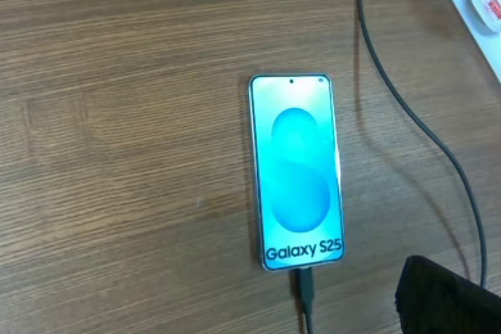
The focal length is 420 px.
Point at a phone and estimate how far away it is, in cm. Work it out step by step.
Position in the image: (292, 98)
Edge pixels: (290, 75), (303, 266)
Size in the image = sqrt((303 - 290)**2 + (266 - 75)**2) = 191 px
Physical size ~ 14.5 cm
Depth = focal length * physical size / size in the image = 420 * 14.5 / 191 = 31.9 cm
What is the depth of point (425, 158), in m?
0.363
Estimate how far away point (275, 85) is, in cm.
32.0
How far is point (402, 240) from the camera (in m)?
0.349
